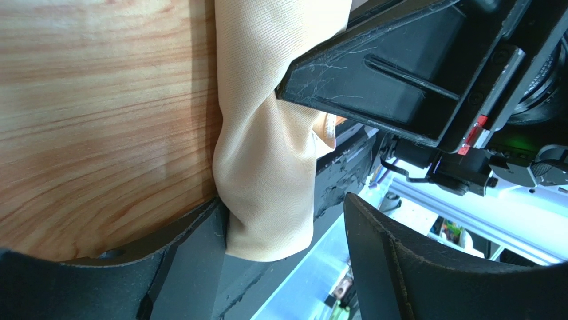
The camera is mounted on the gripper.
what depth is point (339, 46) at
[centimetres] Roughly is fine. Say it as you would aloud.
Answer: Ten centimetres
what depth is point (477, 262) at
[centimetres] Roughly is fine. Say it as you would aloud.
Answer: Six centimetres
what depth is point (43, 137) at
[centimetres] Roughly is fine. Say it as you would aloud.
Answer: Seven centimetres
what depth is point (444, 32) at
[centimetres] Roughly is fine. Say it as you would aloud.
Answer: Twelve centimetres
what depth is point (425, 76) at
[centimetres] Roughly is fine. Say it as you would aloud.
Answer: Thirteen centimetres
